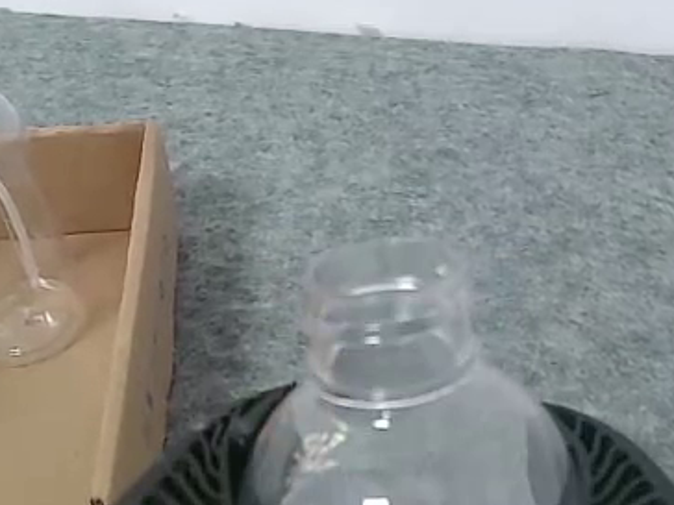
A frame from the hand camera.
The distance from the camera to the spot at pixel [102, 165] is 0.298 m.
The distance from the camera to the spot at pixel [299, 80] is 0.379 m.
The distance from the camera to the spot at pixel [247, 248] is 0.317 m.
